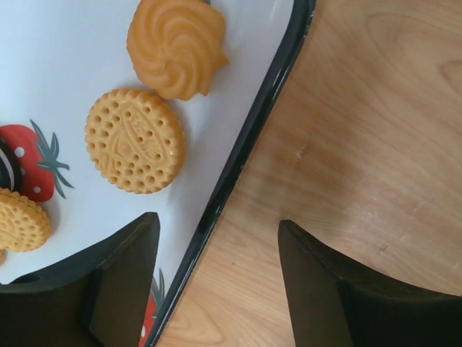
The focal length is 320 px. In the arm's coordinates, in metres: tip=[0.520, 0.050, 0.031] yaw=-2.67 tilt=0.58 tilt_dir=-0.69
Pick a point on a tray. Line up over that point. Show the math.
Tray: at (11, 63)
Going straight down, the gripper lands at: (220, 216)
Offset right in the image ~ -0.105 m
Offset up in the image ~ 0.068 m
Image right, in the arm's axes = (cos(yaw), sin(yaw)) = (cos(-2.67), sin(-2.67)) = (-0.891, -0.454)
Image up, in the arm's axes = (-sin(yaw), cos(yaw)) = (0.454, -0.891)
Move = offset right * image right + offset up * image up = -0.105 * (-0.891, -0.454) + 0.068 * (0.454, -0.891) = (0.124, -0.013) m
Target = tip + move = (0.520, 0.050) + (0.124, -0.013) = (0.644, 0.037) m
Distance to move = sqrt(0.124**2 + (-0.013)**2) = 0.125 m
Already lined up (within 0.02 m)? 0.125 >= 0.02, so no
